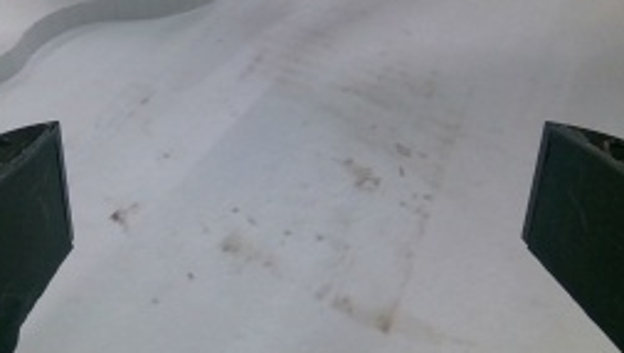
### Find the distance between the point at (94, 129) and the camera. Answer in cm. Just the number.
25.7

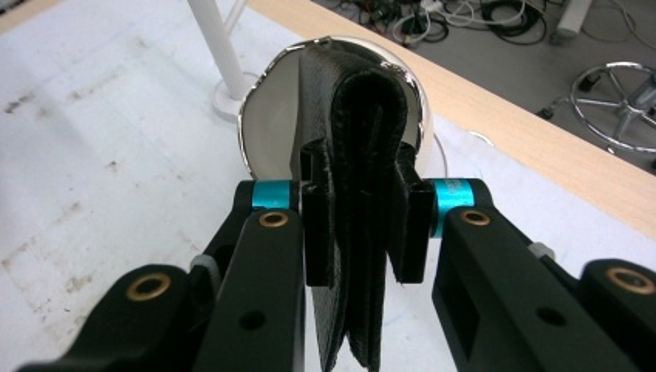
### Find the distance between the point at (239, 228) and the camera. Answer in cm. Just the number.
8.4

